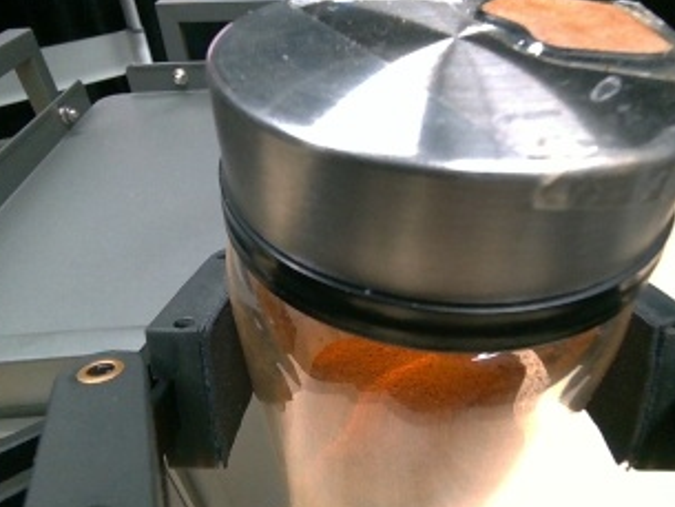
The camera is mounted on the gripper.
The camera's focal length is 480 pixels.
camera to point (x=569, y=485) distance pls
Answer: 9.1in
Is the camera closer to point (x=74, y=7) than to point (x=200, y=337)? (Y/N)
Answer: N
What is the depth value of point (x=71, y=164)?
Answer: 10.3in
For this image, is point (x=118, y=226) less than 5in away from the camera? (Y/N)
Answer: N
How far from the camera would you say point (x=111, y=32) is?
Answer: 67.4in
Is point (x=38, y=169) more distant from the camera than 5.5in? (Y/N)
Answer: Y
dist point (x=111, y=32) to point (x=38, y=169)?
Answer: 68.6in
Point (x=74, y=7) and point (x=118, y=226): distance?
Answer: 70.2in
